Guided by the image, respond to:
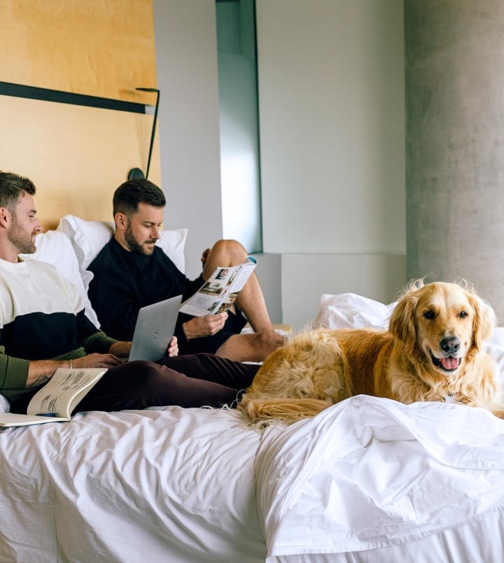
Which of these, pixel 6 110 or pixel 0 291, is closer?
pixel 0 291

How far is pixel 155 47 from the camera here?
3975 mm

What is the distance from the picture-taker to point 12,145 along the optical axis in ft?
10.0

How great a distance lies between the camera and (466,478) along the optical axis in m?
1.44

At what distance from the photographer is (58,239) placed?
2.88 meters

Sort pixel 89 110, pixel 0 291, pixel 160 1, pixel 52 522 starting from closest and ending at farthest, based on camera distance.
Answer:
pixel 52 522
pixel 0 291
pixel 89 110
pixel 160 1

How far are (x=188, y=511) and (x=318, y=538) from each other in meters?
0.33

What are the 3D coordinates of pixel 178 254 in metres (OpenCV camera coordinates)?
(-0.38, -0.14, 3.53)

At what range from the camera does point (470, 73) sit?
404 cm

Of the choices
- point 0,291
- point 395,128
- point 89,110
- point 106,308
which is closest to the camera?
point 0,291

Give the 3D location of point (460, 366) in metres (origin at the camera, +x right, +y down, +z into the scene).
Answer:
(0.59, 0.24, 1.91)

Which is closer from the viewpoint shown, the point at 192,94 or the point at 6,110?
the point at 6,110

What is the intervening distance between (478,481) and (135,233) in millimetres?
2065

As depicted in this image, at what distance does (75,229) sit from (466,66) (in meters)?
2.53

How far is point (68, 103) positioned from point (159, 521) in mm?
2352

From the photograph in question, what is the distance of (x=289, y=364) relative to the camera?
216cm

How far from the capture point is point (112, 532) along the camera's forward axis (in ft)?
5.41

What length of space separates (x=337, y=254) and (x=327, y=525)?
4070 millimetres

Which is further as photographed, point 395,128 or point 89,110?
point 395,128

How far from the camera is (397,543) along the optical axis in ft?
4.53

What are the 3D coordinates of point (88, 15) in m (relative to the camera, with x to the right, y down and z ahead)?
(-0.82, -1.34, 3.42)

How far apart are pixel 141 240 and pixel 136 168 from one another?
0.78m

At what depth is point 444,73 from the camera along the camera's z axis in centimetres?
413
